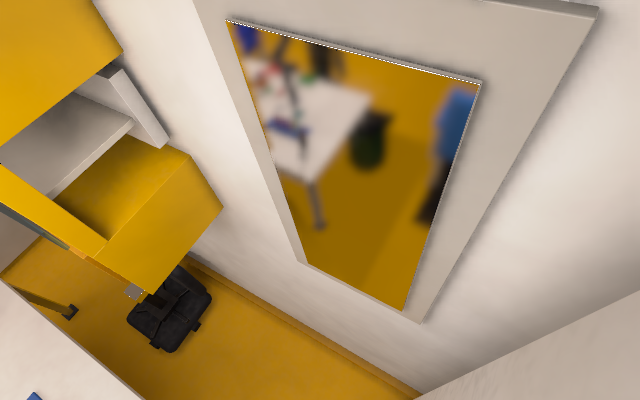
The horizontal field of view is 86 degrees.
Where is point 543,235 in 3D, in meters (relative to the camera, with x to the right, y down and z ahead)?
(0.313, 0.050, 0.484)

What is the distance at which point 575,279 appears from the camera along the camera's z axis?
1.716 ft

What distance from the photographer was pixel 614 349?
251mm

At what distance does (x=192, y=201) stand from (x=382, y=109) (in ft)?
2.580

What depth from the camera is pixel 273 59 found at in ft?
1.474

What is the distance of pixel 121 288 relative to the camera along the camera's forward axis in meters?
2.824

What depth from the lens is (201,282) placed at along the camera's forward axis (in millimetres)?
2780

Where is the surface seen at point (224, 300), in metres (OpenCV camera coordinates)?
(-0.739, 0.778, 2.679)

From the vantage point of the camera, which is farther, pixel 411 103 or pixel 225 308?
pixel 225 308

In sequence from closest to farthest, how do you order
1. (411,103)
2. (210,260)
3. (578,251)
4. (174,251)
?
(411,103)
(578,251)
(174,251)
(210,260)

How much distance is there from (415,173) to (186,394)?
253.2 centimetres

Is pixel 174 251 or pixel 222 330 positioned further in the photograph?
pixel 222 330

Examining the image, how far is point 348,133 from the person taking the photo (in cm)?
48.8

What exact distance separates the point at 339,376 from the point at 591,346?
7.517 ft

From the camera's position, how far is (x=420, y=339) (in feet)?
3.993

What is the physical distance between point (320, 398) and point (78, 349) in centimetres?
143.8

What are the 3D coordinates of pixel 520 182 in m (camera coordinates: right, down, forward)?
(0.250, -0.022, 0.432)

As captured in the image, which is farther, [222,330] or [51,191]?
[222,330]

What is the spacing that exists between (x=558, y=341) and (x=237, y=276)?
7.115 ft

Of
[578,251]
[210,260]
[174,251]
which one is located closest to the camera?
[578,251]

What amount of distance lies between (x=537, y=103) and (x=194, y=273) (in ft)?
9.430

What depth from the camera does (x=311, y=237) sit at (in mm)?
899

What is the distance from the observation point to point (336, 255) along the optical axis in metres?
0.908
